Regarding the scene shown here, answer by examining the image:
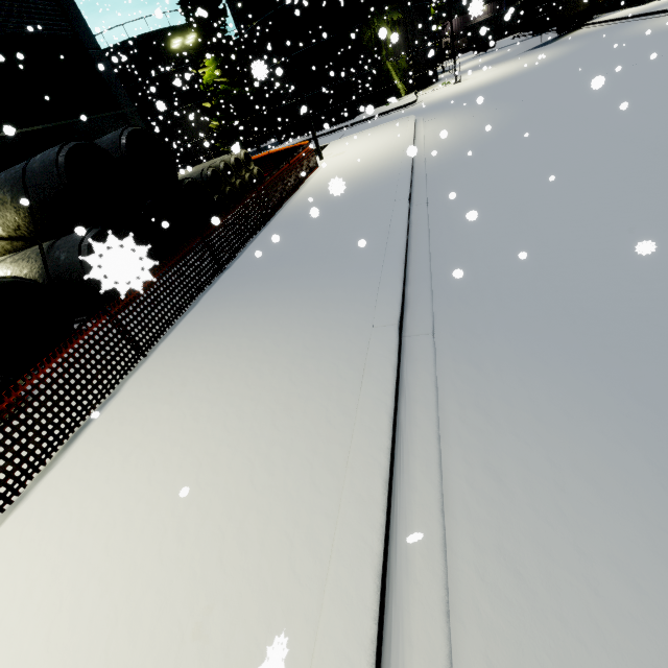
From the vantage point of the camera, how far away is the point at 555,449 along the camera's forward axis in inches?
108

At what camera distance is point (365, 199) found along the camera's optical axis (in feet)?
29.7

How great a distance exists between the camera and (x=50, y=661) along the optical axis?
244 centimetres

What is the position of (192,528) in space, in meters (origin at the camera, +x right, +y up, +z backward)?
(-1.24, -1.71, -2.93)

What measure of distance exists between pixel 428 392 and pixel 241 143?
38.7 metres

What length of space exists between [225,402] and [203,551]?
171cm

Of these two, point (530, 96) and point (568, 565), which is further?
point (530, 96)

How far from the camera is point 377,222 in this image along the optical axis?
24.3ft

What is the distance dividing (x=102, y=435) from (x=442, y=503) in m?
4.29

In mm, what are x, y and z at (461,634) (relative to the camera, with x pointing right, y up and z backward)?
(795, -1865, -2076)

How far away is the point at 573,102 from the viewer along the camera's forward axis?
37.0 feet

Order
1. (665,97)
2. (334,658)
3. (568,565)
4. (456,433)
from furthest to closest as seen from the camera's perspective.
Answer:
(665,97) → (456,433) → (568,565) → (334,658)

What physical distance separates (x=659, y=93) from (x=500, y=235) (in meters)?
8.51

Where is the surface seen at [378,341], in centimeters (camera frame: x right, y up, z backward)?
(54, -10, -408)

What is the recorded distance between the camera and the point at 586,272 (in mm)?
4336

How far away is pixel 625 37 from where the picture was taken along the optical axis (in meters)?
18.9

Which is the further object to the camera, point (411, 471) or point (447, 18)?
point (447, 18)

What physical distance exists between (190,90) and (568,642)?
4596 centimetres

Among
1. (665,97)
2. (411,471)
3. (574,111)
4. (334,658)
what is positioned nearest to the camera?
(334,658)

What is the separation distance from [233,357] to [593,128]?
416 inches

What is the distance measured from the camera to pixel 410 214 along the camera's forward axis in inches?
303

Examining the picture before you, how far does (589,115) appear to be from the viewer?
31.5ft

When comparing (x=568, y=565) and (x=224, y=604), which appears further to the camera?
(x=224, y=604)
